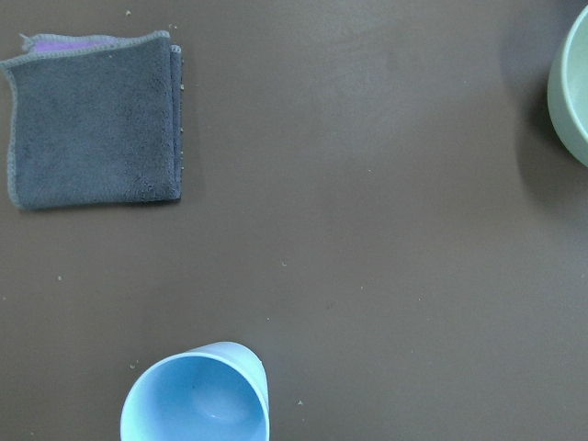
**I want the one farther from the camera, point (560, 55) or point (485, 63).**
point (485, 63)

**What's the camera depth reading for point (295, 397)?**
about 29.7 centimetres

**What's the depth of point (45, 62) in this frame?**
about 31.7 centimetres

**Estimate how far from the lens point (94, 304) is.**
about 31.0 centimetres

